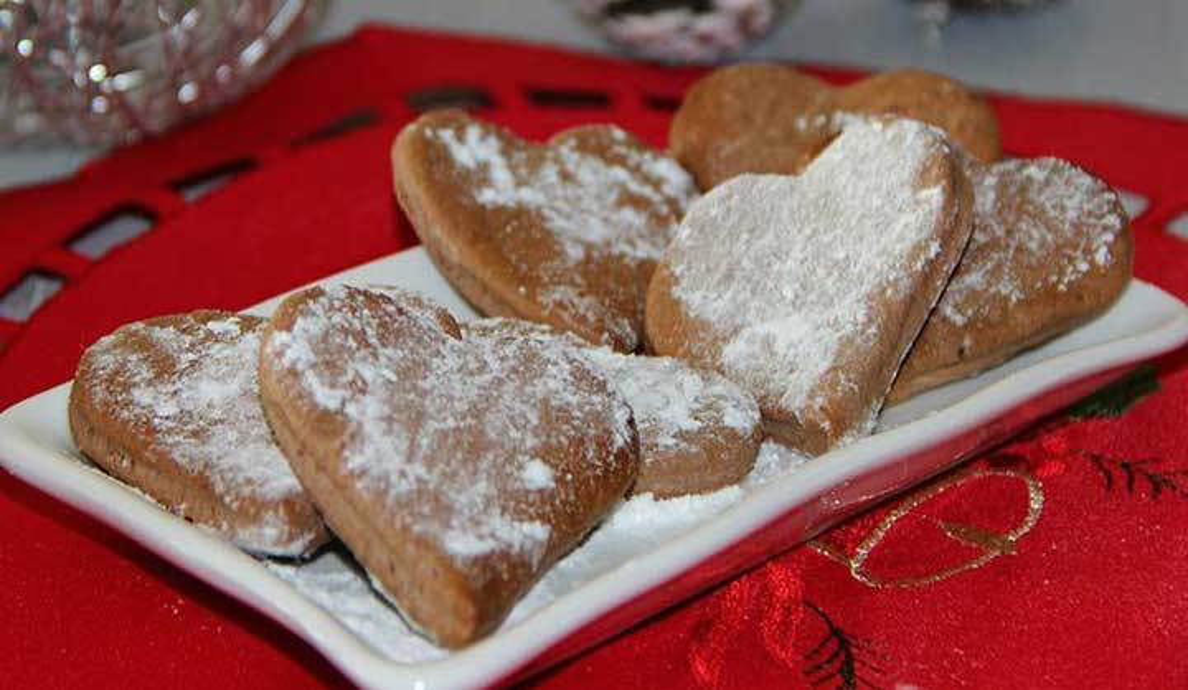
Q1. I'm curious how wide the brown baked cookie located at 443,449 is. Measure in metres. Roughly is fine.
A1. 0.05 m

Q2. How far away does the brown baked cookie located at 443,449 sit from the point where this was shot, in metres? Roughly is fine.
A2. 0.33 m

